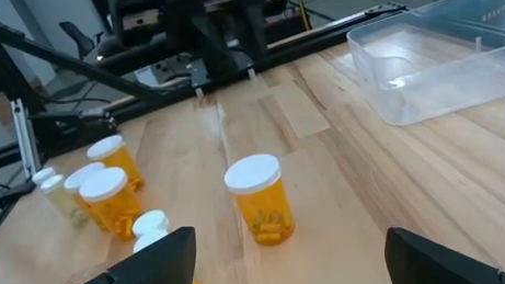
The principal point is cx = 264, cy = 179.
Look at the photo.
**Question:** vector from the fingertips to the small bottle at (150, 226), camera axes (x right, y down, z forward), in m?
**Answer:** (-0.093, 0.016, 0.153)

